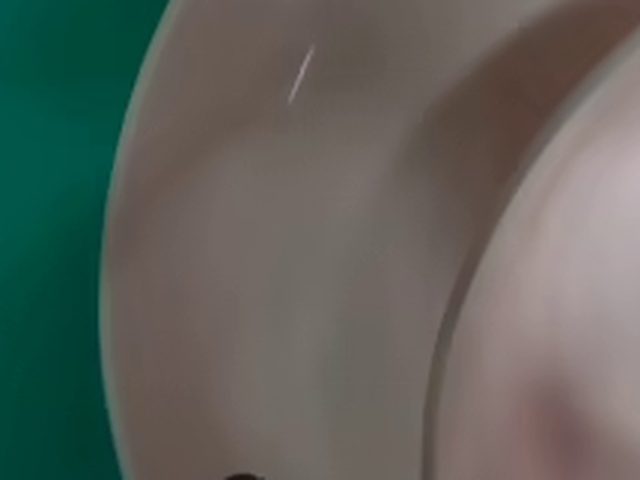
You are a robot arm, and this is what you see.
What's the camera's distance to pixel (x=314, y=272)?
(a) 144 mm
(b) 36 mm
(c) 72 mm
(d) 288 mm
Answer: a
What's the camera's distance to pixel (x=114, y=377)?
(a) 141 mm
(b) 35 mm
(c) 70 mm
Answer: a
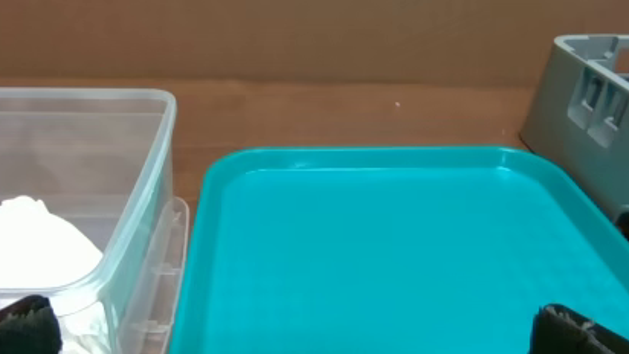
What's the camera's distance to pixel (x=80, y=78)?
(a) 603 mm
(b) 1030 mm
(c) 353 mm
Answer: a
What's the camera's distance to pixel (x=376, y=308)?
(a) 1257 mm
(b) 154 mm
(c) 624 mm
(d) 310 mm
Answer: d
